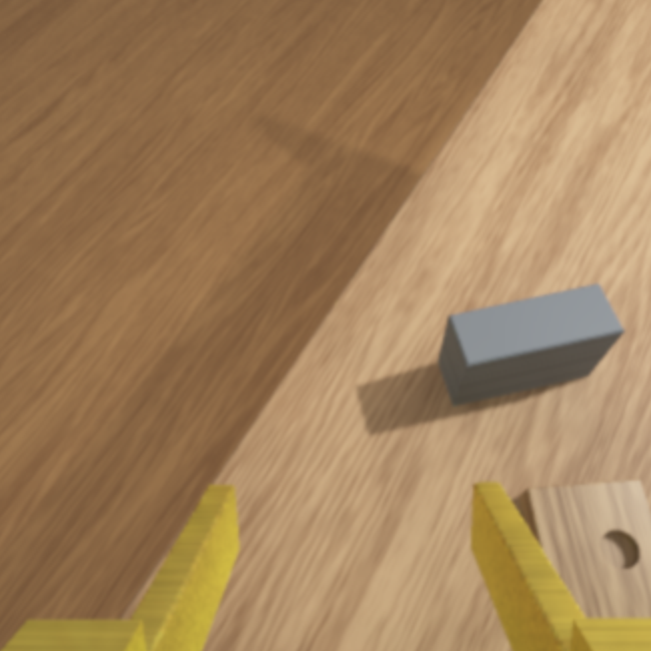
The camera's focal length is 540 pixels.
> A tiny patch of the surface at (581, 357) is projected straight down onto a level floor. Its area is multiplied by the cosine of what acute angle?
About 90 deg
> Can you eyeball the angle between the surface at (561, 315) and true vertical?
About 90 deg
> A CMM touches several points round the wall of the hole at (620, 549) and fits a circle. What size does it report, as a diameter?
About 14 mm
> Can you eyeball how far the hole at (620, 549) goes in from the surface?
About 5 mm
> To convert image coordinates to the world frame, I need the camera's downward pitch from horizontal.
About 58 deg
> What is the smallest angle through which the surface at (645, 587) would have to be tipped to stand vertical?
About 90 deg
